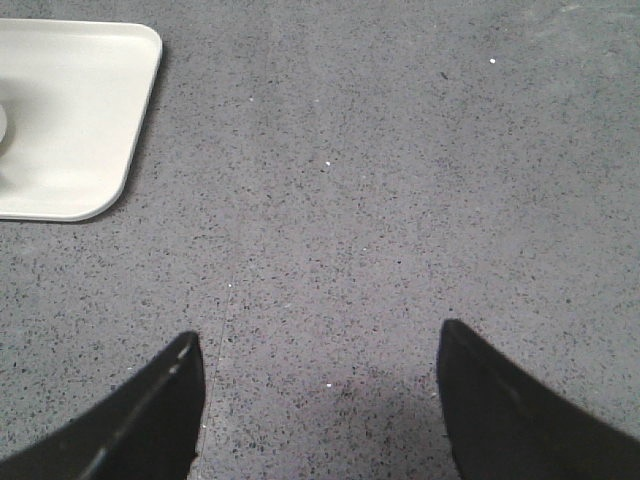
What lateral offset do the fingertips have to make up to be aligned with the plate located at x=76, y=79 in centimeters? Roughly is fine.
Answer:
Left by 22 centimeters.
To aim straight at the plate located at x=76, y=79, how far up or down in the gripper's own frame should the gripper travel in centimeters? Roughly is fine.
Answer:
Up by 4 centimeters.
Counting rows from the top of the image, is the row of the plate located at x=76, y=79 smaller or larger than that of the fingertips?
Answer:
Smaller.
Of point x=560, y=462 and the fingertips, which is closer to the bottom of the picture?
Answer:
Point x=560, y=462.
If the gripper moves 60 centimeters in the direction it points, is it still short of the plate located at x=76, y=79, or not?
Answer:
Nope.
